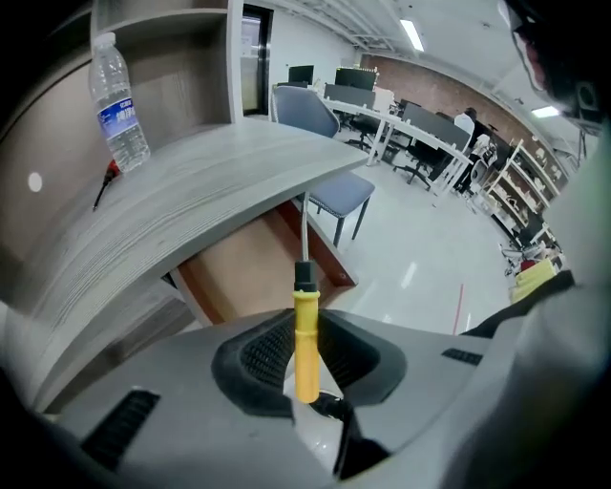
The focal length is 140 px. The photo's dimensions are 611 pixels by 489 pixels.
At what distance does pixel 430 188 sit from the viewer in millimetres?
1883

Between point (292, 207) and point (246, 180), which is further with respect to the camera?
point (292, 207)

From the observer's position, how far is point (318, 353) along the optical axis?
0.309ft

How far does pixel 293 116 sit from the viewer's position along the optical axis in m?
0.51

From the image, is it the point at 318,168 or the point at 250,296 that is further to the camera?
the point at 250,296

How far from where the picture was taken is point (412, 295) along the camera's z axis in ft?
2.79

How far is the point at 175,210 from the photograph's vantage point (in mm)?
88

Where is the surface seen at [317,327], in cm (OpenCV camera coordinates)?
(0.9, 6.2, 9.7)

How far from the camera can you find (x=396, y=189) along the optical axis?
1640 millimetres

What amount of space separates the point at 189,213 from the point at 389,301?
1049mm

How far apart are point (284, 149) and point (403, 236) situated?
4.468 feet

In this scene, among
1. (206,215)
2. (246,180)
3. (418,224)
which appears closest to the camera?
(206,215)

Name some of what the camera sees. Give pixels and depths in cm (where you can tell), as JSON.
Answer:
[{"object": "screwdriver", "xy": [305, 334], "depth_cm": 9.5}, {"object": "open wooden drawer", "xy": [250, 269], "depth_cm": 21.8}, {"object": "grey wood desk", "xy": [191, 201], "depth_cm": 9.5}, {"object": "water bottle", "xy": [118, 106]}]

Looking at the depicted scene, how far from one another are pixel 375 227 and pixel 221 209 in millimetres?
1280

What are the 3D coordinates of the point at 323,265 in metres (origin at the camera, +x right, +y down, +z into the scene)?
(0.031, 0.039, 0.249)

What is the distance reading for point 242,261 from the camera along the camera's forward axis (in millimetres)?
217

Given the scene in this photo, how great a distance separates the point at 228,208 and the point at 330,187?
0.63 metres

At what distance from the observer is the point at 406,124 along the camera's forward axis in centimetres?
120.0
